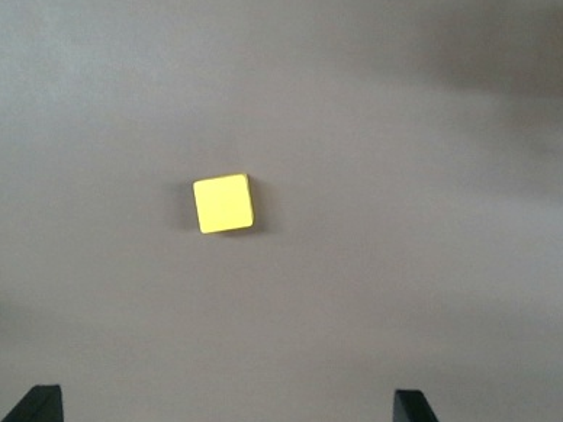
[request] Looking at this photo, what's the depth of the spot at pixel (318, 411)? Measure in inches. Digits only.
[reply] 23.5
[request] What distance is the spot at pixel (544, 296) from the camera at? Measure in inches. Digits only.
[reply] 23.0
[request] depth of the spot at pixel (282, 177)
Measure in inches. Digits only.
[reply] 22.6
